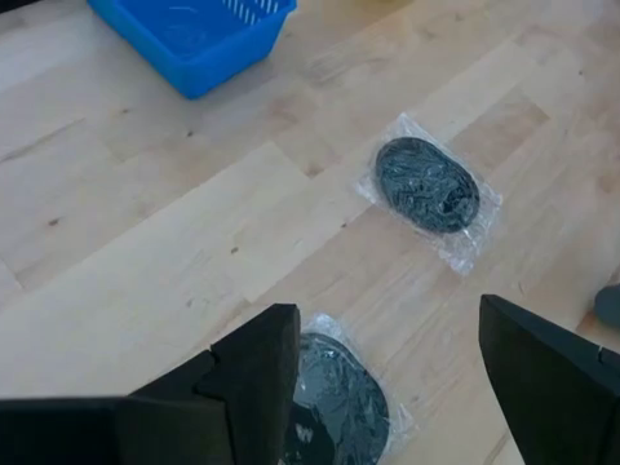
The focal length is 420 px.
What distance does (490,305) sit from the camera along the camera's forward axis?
9.6cm

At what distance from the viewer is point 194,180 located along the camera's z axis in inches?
12.58

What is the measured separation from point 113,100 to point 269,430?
1.058 feet

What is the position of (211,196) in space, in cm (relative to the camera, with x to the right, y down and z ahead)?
(-7.2, -2.6, 31.6)

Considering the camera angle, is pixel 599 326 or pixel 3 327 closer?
pixel 3 327

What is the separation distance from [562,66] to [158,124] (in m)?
0.426

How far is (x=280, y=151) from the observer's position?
341 millimetres

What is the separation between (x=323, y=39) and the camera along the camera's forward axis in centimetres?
39.6

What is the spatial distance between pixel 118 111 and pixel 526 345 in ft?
1.100

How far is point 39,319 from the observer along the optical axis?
10.56 inches

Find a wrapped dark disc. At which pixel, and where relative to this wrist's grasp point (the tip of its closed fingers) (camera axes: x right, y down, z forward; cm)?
[332,413], offset (-0.5, 9.6, 15.7)

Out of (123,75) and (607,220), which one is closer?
(123,75)

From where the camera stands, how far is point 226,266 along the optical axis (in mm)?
299

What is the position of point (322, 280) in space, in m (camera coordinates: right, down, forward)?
(0.009, 0.035, 0.305)

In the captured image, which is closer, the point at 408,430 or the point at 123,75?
the point at 408,430

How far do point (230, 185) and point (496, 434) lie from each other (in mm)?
264

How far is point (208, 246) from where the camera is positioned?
30.2 cm

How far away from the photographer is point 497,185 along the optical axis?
0.365m
